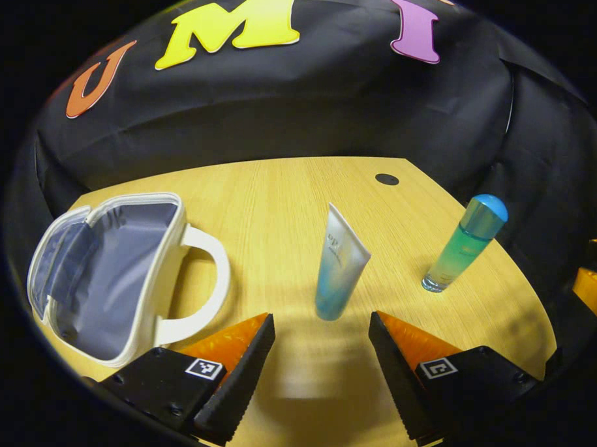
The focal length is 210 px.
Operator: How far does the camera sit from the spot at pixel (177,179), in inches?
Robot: 17.2 in
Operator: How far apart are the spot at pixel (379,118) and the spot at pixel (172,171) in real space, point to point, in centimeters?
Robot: 55.3 cm
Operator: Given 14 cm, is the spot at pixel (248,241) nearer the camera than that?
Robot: no
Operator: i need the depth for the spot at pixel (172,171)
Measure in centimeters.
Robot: 46.8 cm
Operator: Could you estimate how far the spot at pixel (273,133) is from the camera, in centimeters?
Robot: 44.2 cm
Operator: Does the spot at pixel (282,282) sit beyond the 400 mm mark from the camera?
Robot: no
